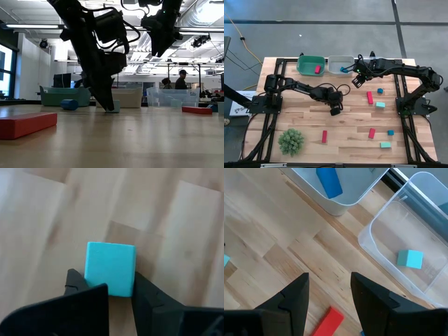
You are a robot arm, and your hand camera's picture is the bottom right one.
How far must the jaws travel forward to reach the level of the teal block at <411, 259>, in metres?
0.149 metres
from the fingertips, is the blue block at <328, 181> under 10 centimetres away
No
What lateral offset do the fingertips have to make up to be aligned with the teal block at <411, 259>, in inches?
6.1 inches to the right
